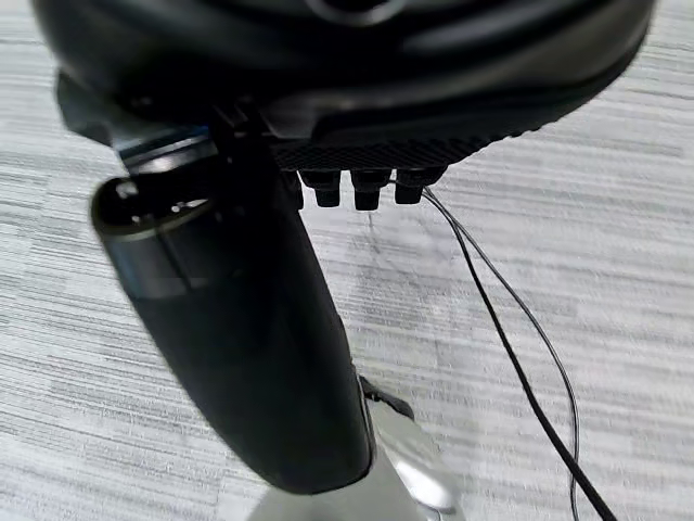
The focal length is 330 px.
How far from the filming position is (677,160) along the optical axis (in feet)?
2.056

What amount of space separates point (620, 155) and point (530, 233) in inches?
9.60

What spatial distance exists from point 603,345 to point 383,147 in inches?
27.56

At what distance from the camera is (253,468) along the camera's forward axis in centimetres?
8.1

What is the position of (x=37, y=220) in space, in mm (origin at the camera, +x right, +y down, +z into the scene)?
(-698, -115, 730)

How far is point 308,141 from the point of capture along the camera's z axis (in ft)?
0.204

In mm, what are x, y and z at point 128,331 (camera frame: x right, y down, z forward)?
(-446, 122, 666)

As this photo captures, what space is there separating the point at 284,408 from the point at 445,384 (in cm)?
57.7

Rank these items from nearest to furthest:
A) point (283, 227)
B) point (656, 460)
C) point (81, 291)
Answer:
point (283, 227) < point (656, 460) < point (81, 291)

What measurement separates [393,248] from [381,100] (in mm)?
594

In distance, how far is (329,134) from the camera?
60 mm

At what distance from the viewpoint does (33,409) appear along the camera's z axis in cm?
65.0

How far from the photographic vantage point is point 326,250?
2.145 ft

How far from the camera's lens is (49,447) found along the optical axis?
24.87 inches

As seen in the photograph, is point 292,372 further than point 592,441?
No

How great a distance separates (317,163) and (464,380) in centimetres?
59.9

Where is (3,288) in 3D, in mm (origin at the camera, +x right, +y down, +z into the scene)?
(-754, 36, 706)

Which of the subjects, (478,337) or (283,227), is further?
(478,337)

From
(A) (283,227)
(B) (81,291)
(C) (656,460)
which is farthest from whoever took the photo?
(B) (81,291)

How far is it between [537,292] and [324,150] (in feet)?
2.121

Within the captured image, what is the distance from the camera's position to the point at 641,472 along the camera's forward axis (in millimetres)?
544

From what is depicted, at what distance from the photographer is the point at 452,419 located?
1.905 feet

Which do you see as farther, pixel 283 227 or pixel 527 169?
pixel 527 169
